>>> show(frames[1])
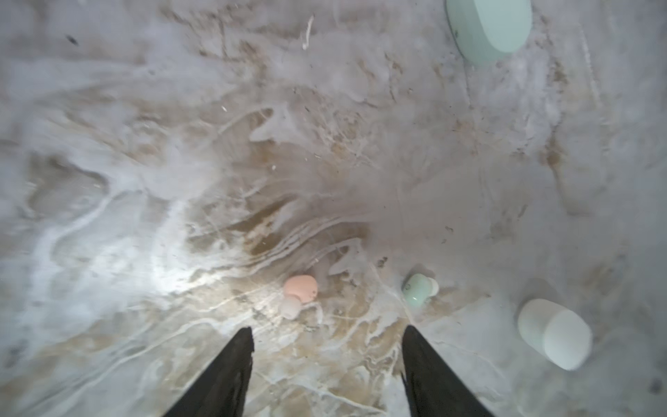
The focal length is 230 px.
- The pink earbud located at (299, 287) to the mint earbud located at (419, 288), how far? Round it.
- The distance from the pink earbud located at (299, 287) to the mint earbud located at (419, 288) is 3 inches.
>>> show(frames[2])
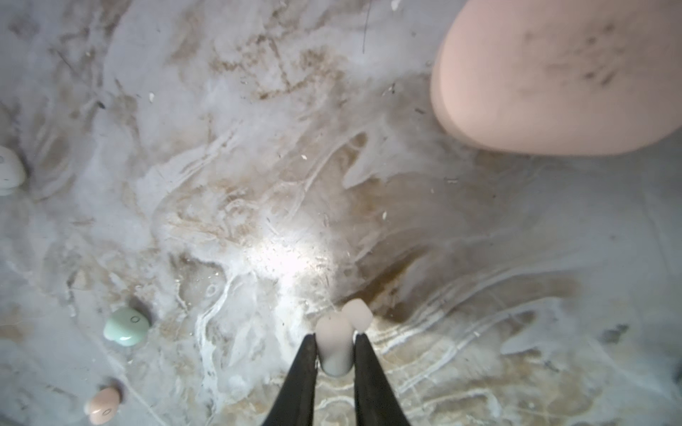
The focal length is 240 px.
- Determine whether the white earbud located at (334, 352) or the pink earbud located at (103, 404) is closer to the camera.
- Of the white earbud located at (334, 352) and the pink earbud located at (103, 404), the lower depth value goes to the white earbud.
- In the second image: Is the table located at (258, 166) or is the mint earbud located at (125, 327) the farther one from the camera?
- From the camera's viewpoint, the farther of the table located at (258, 166) and the mint earbud located at (125, 327) is the mint earbud.
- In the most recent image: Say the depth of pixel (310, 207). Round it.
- Pixel (310, 207) lies at roughly 4 inches from the camera.
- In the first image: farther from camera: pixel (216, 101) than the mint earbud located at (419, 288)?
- No
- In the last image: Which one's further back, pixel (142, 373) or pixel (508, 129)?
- Comparing how far pixel (142, 373) and pixel (508, 129) are from the camera, the farther is pixel (142, 373).
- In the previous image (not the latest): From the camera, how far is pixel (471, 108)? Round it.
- Relative to the camera, pixel (471, 108) sits at a depth of 7 inches.
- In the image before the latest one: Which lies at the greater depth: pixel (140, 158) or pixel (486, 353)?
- In terms of distance to the camera, between pixel (140, 158) and pixel (486, 353) the larger belongs to pixel (486, 353).
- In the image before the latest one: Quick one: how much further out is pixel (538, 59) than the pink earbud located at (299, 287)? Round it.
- The depth gap between the pink earbud located at (299, 287) and the farther pixel (538, 59) is 1 inch.
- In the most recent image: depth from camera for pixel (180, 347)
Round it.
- Pixel (180, 347) has a depth from the camera of 6 inches.
